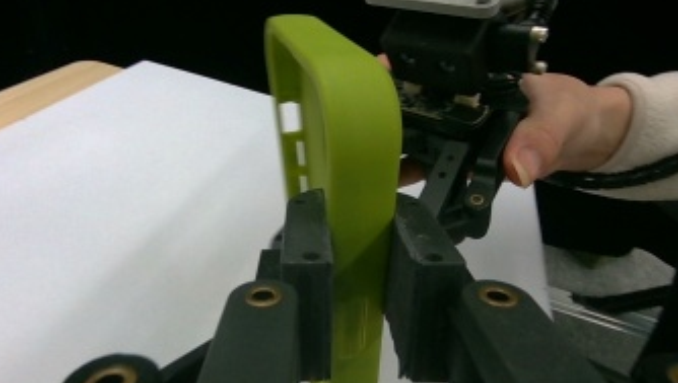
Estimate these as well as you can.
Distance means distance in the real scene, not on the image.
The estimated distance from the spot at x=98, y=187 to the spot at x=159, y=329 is 16 centimetres.
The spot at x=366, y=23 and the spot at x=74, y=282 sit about 91 centimetres from each other.
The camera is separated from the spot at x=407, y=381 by 27 centimetres.
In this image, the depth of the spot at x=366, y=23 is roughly 103 centimetres.
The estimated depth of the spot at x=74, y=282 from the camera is 28 centimetres.
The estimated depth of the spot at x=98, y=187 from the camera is 36 centimetres.
